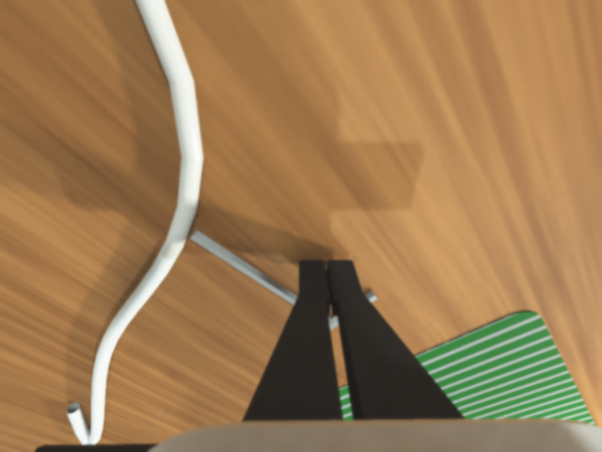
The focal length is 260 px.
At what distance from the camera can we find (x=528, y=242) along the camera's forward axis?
93 millimetres

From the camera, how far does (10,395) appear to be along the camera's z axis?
0.142 metres

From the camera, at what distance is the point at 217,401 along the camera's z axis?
0.147 meters

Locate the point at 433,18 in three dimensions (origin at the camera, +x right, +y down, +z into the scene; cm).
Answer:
(3.1, -4.9, 6.0)

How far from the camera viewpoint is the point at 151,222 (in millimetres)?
87

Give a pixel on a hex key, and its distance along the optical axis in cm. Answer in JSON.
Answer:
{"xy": [257, 272], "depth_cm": 9.5}

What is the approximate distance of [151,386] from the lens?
13.8 centimetres

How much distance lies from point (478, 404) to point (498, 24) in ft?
0.610

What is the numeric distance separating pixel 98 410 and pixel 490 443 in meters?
0.191

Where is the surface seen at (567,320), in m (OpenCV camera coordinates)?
(0.120, 0.042, 0.114)

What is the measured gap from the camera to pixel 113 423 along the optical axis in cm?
15.9

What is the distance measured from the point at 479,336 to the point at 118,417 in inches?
8.20

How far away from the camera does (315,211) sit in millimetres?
86

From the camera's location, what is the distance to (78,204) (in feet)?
0.274
